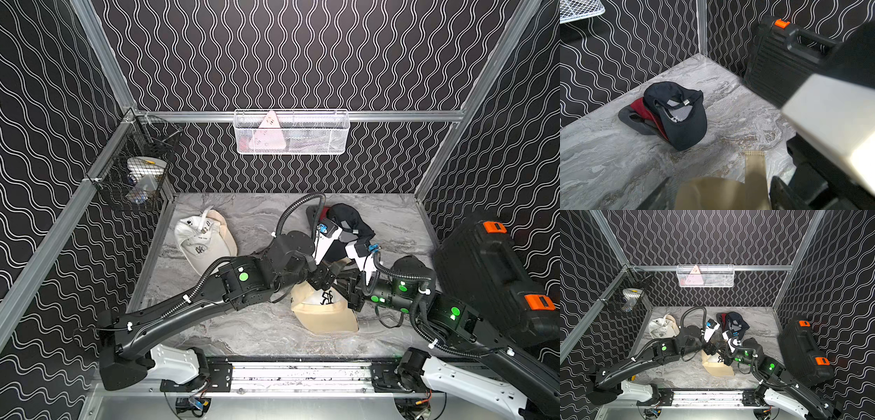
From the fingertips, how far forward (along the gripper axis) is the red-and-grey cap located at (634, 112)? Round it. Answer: It's 31 centimeters.
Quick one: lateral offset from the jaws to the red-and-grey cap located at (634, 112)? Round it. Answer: I'd say 28 centimeters left.
